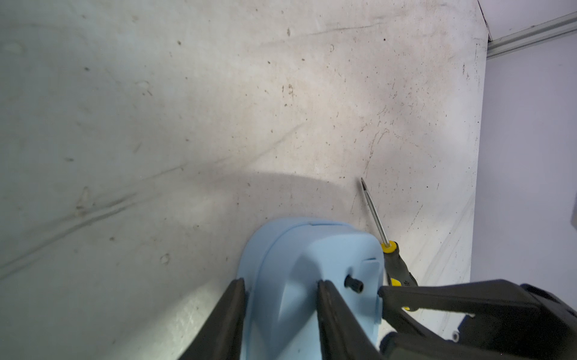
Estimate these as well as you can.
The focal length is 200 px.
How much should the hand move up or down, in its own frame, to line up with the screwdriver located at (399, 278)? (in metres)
0.087 down
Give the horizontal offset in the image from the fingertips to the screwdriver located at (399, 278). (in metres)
0.116 to the right
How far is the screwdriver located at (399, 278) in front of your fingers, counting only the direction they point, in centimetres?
7.6
